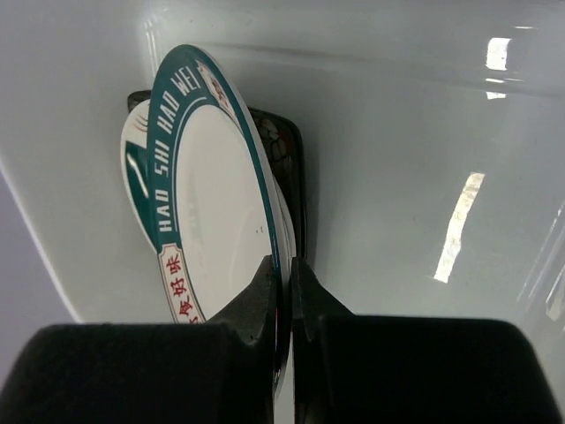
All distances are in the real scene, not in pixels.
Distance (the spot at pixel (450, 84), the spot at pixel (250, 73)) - 0.14 m.
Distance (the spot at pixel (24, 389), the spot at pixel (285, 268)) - 0.10 m.
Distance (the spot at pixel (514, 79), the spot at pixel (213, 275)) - 0.21 m.
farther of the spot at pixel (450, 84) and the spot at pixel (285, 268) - The spot at pixel (450, 84).
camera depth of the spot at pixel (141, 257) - 0.38 m.
